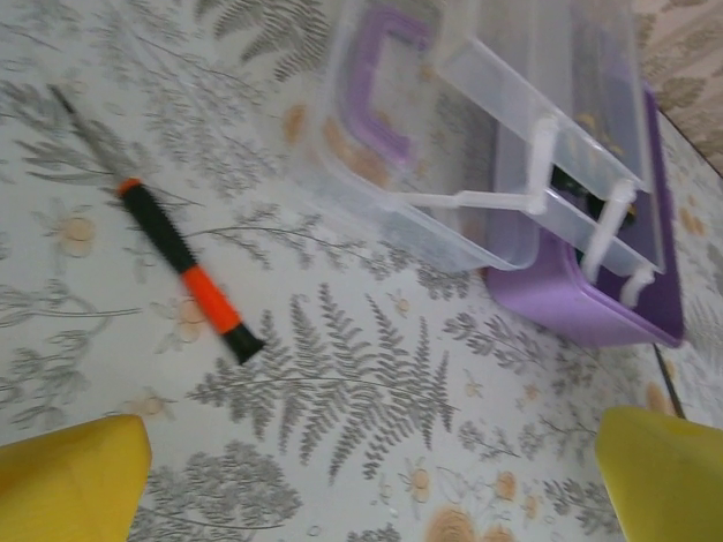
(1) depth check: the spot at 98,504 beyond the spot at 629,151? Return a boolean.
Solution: False
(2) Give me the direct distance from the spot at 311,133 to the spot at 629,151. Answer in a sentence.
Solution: The Euclidean distance from the spot at 311,133 to the spot at 629,151 measures 6.8 inches.
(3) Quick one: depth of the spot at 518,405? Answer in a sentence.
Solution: The spot at 518,405 has a depth from the camera of 12.4 inches.
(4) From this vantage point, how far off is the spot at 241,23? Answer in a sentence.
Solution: The spot at 241,23 sits 10.3 inches from the camera.
